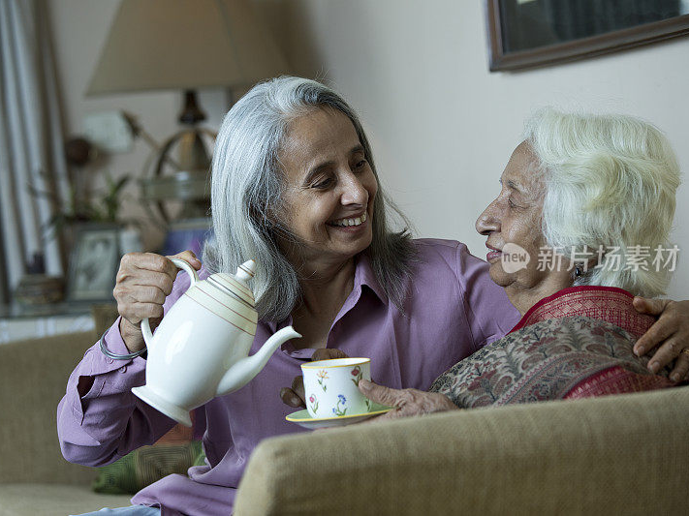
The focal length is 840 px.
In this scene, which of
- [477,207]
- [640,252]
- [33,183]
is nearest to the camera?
[640,252]

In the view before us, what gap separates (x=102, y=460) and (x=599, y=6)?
1.19 metres

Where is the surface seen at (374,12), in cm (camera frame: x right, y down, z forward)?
(8, -64, 220)

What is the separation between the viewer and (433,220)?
1.97 m

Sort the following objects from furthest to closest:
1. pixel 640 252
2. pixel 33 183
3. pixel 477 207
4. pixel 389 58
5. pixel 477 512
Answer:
pixel 33 183, pixel 389 58, pixel 477 207, pixel 640 252, pixel 477 512

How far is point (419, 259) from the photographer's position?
143cm

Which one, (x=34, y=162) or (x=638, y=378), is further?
(x=34, y=162)

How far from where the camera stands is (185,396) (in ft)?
3.28

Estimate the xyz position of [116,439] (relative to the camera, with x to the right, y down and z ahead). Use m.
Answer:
(-0.34, 0.27, 1.26)

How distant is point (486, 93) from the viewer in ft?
6.05

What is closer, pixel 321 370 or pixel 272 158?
pixel 321 370

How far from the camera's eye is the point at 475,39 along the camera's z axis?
6.11ft

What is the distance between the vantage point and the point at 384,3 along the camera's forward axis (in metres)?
2.16

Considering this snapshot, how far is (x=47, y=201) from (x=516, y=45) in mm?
2037

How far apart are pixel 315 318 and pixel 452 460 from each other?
0.67 m

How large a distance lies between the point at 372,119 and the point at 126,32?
0.83 m

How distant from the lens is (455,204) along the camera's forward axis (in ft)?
6.20

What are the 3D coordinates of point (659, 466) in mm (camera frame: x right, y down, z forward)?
(300, 198, 806)

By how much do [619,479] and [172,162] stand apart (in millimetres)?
2370

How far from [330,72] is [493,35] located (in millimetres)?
751

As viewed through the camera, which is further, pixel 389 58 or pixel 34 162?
pixel 34 162

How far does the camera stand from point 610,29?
1.57m

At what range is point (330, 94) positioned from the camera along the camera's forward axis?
1.36 m
